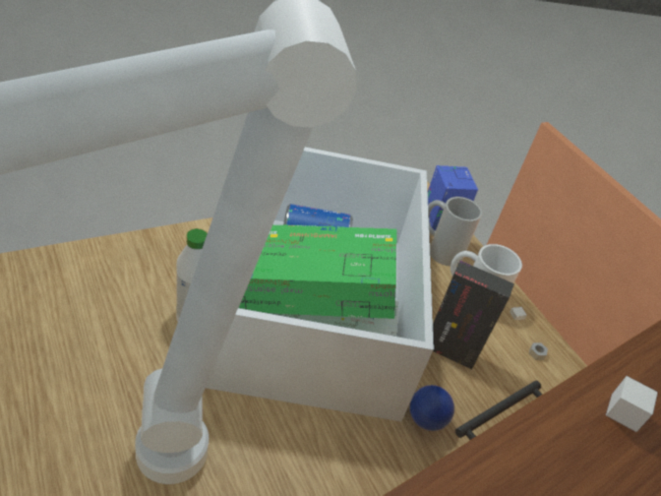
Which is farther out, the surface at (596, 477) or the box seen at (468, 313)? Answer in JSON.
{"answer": "box seen at (468, 313)"}
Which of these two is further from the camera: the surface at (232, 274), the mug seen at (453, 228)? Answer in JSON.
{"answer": "mug seen at (453, 228)"}
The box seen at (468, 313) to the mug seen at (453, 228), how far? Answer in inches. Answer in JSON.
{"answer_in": 9}
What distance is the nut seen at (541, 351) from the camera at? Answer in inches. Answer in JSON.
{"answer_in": 43}
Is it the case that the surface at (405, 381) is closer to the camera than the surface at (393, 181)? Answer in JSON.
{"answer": true}
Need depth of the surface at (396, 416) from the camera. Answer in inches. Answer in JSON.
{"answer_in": 37}
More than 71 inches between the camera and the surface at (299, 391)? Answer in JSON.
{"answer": false}
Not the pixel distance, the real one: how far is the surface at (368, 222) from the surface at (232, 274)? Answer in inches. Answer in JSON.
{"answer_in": 25}
